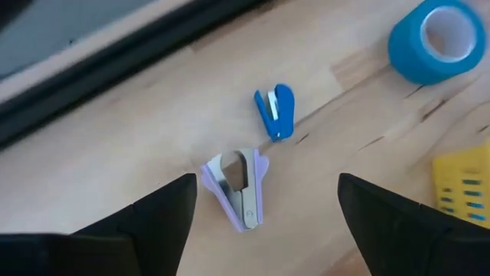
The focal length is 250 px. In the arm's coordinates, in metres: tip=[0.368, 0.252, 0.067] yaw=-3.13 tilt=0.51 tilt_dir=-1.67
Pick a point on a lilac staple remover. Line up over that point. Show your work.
Lilac staple remover: at (239, 187)
Spot straight below the gripper: (256, 182)
Offset right in the image ≈ -0.011 m
Offset up in the image ≈ -0.004 m
Image right, in the arm's axes = (cos(yaw), sin(yaw)) = (cos(-3.13), sin(-3.13)) = (-1.000, -0.012)
Image up, in the arm's axes = (-sin(yaw), cos(yaw)) = (0.012, -1.000)
Move = offset right · image right + offset up · image up = -0.011 · (-1.000, -0.012) + (-0.004) · (0.012, -1.000) = (0.011, 0.004) m
Target = tip + move = (0.368, 0.252) + (0.011, 0.004) = (0.379, 0.256) m
Distance to move = √(0.011² + 0.004²) = 0.012 m
Lined up already (within 0.02 m)? 0.012 < 0.02, so yes
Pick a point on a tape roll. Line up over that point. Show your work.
Tape roll: at (440, 38)
Spot straight below the gripper: (256, 182)
Offset right in the image ≈ 0.151 m
Offset up in the image ≈ 0.113 m
Image right, in the arm's axes = (cos(yaw), sin(yaw)) = (cos(-3.13), sin(-3.13)) = (-1.000, -0.012)
Image up, in the arm's axes = (-sin(yaw), cos(yaw)) = (0.012, -1.000)
Move = offset right · image right + offset up · image up = 0.151 · (-1.000, -0.012) + 0.113 · (0.012, -1.000) = (-0.150, -0.115) m
Target = tip + move = (0.368, 0.252) + (-0.150, -0.115) = (0.218, 0.137) m
Distance to move = √((-0.150)² + (-0.115)²) = 0.189 m
Lined up already (within 0.02 m)? 0.189 ≥ 0.02, so no
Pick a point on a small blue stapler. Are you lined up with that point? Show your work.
Small blue stapler: at (276, 111)
Spot straight below the gripper: (256, 182)
Offset right in the image ≈ 0.015 m
Offset up in the image ≈ 0.049 m
Image right, in the arm's axes = (cos(yaw), sin(yaw)) = (cos(-3.13), sin(-3.13)) = (-1.000, -0.012)
Image up, in the arm's axes = (-sin(yaw), cos(yaw)) = (0.012, -1.000)
Move = offset right · image right + offset up · image up = 0.015 · (-1.000, -0.012) + 0.049 · (0.012, -1.000) = (-0.014, -0.049) m
Target = tip + move = (0.368, 0.252) + (-0.014, -0.049) = (0.354, 0.203) m
Distance to move = √((-0.014)² + (-0.049)²) = 0.051 m
Lined up (within 0.02 m)? 0.051 ≥ 0.02, so no
